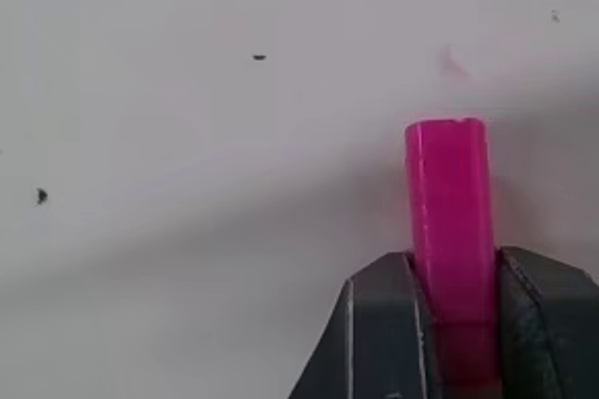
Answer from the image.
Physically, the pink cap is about 30 mm in length.
